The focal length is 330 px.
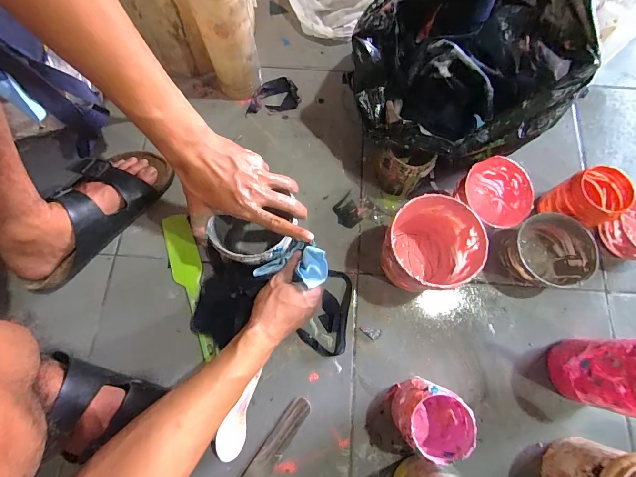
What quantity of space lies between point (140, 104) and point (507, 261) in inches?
22.08

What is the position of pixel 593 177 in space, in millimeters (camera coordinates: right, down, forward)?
(438, -97, 520)

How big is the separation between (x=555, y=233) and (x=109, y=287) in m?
0.722

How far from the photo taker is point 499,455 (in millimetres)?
425

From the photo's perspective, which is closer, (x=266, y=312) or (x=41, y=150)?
(x=266, y=312)

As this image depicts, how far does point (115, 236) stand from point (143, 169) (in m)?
0.122

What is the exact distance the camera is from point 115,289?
20.92 inches

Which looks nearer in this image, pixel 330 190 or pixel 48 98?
pixel 48 98

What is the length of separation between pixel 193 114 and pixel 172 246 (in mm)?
268

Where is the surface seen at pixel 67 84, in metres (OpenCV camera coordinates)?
(-0.317, -0.195, 0.414)

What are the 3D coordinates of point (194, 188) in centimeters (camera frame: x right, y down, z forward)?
(-14.0, -5.7, 37.3)

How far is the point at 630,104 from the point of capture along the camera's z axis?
0.619m

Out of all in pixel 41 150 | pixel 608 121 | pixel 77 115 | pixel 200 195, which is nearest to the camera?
pixel 200 195

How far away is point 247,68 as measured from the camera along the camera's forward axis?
1.828ft

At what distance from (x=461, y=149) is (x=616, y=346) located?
11.95 inches

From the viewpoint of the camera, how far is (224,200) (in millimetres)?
378

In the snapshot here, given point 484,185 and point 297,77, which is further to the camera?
point 297,77

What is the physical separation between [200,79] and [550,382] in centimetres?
79.4

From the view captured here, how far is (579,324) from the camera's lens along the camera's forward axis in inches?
20.14

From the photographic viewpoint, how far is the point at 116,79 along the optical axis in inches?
11.15

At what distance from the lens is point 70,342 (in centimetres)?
50.4

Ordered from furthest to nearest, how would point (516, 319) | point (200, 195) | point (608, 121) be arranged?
1. point (608, 121)
2. point (516, 319)
3. point (200, 195)

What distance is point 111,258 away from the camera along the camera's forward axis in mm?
537
